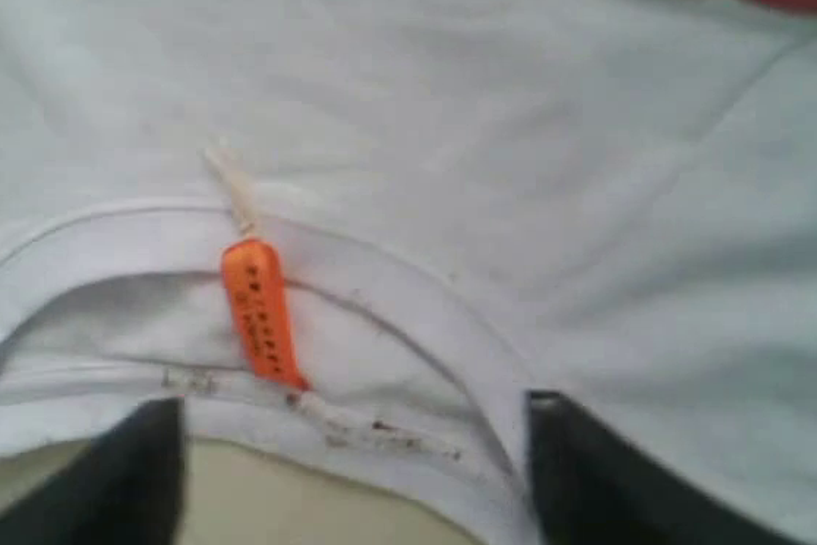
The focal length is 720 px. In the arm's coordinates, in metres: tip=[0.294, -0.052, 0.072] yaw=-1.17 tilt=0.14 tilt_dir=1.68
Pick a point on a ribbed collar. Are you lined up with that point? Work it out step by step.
Ribbed collar: pixel (378, 267)
Going straight down, the gripper lands at: (393, 270)
Gap right in the picture ≈ -0.004 m
Gap up in the picture ≈ 0.002 m
Picture right, in the arm's axes = (cos(yaw), sin(yaw)) = (cos(-1.17), sin(-1.17)) = (0.390, -0.921)
Picture up, in the arm's axes = (-sin(yaw), cos(yaw)) = (0.921, 0.390)
Move = gap right × picture right + gap up × picture up = -0.004 × (0.390, -0.921) + 0.002 × (0.921, 0.390) = (0.000, 0.004) m
New position = tip + move = (0.294, -0.052) + (0.000, 0.004) = (0.294, -0.048) m
Length of the move = √(0.000² + 0.004²) = 0.004 m
Lined up (within 0.02 m)? 0.004 < 0.02, so yes
